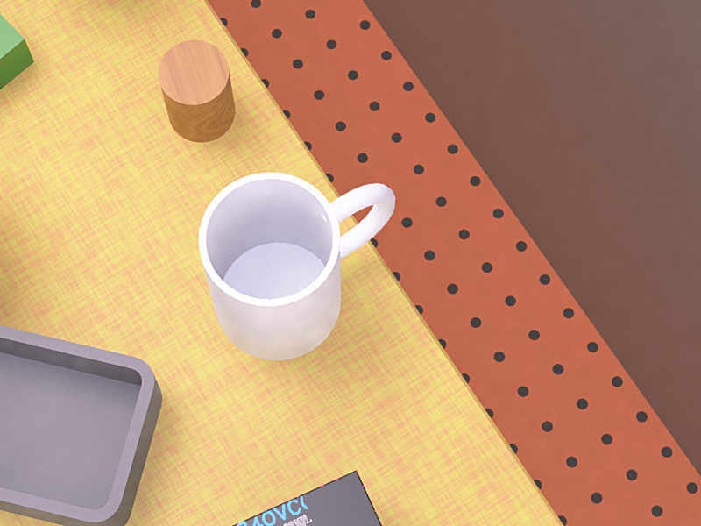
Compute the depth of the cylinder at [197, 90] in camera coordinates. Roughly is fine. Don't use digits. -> Eighty-six centimetres.
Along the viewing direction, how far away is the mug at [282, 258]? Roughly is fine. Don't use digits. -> Eighty-eight centimetres.
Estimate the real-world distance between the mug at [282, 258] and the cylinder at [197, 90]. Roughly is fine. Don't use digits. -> Ten centimetres.
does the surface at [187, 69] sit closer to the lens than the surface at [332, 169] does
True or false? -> True.
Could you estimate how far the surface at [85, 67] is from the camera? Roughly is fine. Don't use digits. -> Ninety-two centimetres.
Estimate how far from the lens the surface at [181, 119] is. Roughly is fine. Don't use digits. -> Eighty-eight centimetres.
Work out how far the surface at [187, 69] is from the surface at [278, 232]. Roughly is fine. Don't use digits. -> Nine centimetres.
